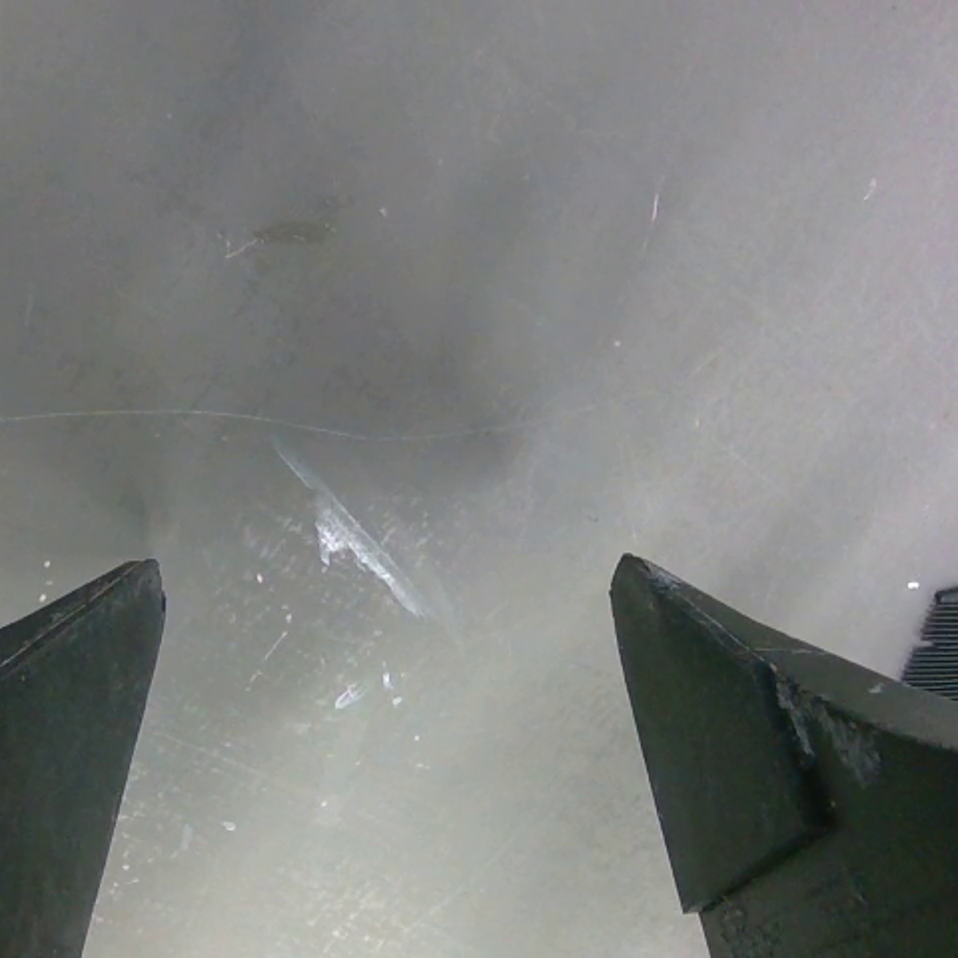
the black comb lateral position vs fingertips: 17.7 cm right
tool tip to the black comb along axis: 3.2 cm
